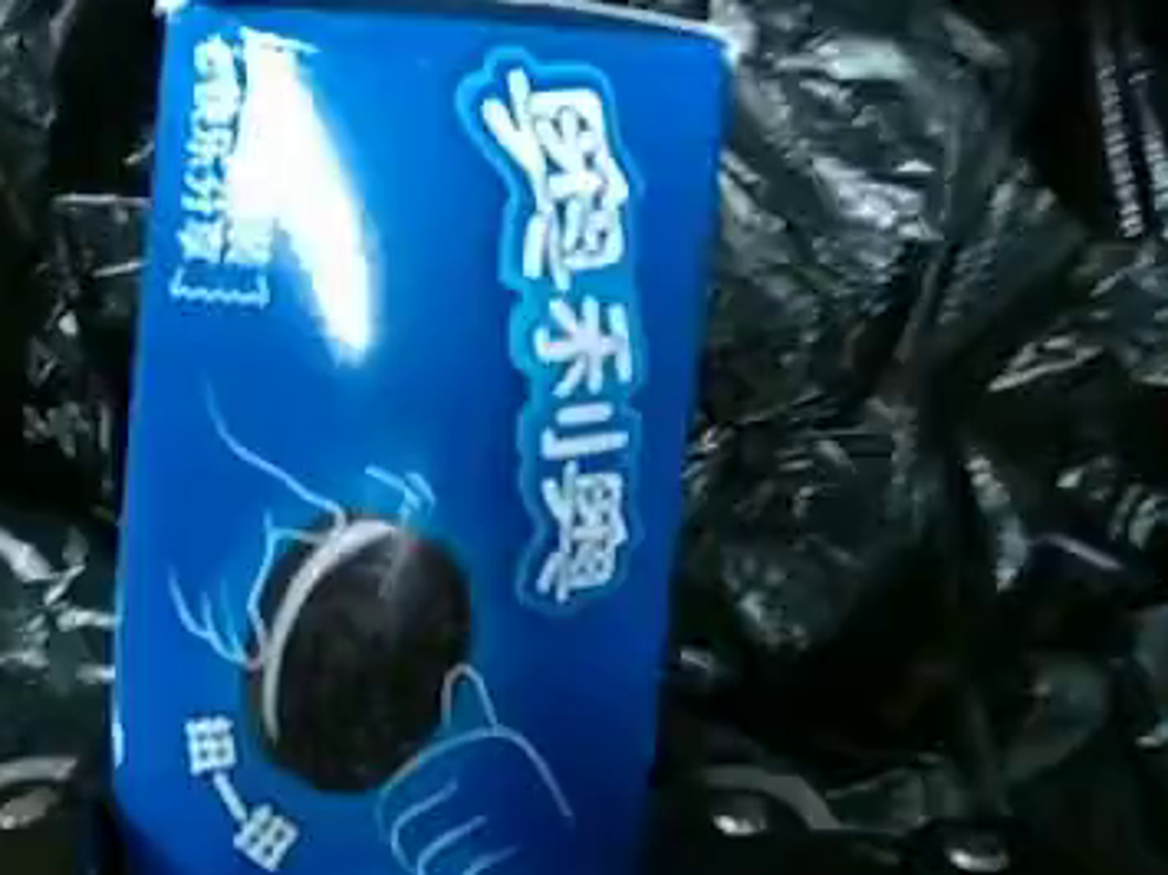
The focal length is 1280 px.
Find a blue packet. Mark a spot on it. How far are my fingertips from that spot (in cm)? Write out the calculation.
Where the fingertips would meet: at (408, 695), depth ≈ 15.6 cm
Blue packet: at (439, 199), depth ≈ 9.8 cm
Forward = object depth - fingertip depth = 9.8 - 15.6 = -5.8 cm
Right of the fingertips ≈ 0.5 cm
Down from the fingertips ≈ -5.7 cm
Straight-line distance = sqrt(forward^2 + right^2 + down^2) = sqrt((-5.8)^2 + 0.5^2 + (-5.7)^2) = 8.1 cm
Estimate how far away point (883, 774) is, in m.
0.226
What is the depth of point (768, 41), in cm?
25.5
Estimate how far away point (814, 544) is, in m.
0.237
